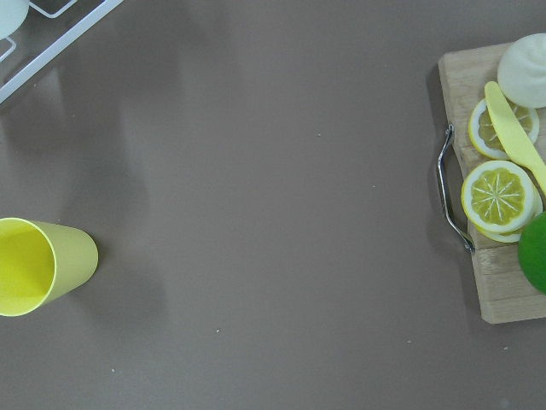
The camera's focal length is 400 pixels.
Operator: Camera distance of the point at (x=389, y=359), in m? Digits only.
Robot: 0.356
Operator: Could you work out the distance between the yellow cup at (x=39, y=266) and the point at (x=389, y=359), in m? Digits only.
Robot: 0.334
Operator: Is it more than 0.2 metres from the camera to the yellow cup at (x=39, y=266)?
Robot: Yes
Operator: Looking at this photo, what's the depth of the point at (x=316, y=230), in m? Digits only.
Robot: 0.367
